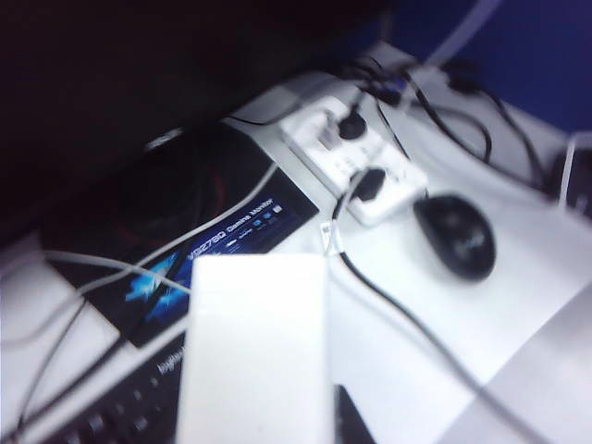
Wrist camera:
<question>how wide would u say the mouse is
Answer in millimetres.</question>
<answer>62</answer>
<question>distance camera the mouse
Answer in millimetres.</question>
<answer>423</answer>
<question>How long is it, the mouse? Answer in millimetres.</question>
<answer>98</answer>
